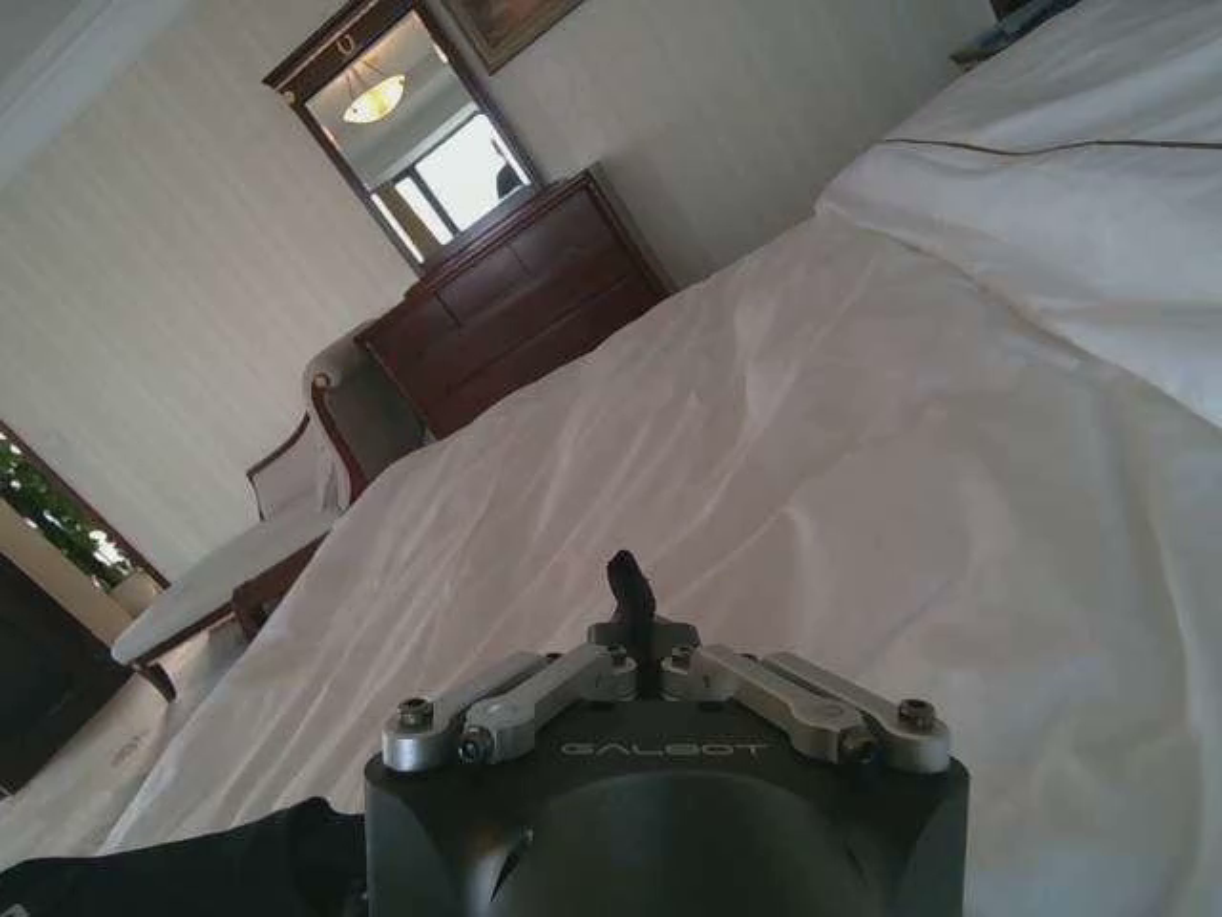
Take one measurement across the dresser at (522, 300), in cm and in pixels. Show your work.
True size ≈ 112.9 cm
Opposite edges: (399, 387), (626, 227)
Apparent size = √((626 − 399)² + (387 − 227)²) = 278 px
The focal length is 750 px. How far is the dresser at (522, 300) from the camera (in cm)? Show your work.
Distance = focal length × true size ÷ apparent size = 750 × 112.9 ÷ 278 = 304.6 cm
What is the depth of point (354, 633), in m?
0.916
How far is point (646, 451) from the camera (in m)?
0.834
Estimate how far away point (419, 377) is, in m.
3.081
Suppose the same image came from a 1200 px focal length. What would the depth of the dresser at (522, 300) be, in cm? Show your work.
Distance = focal length × true size ÷ apparent size = 1200 × 112.9 ÷ 278 = 487.3 cm
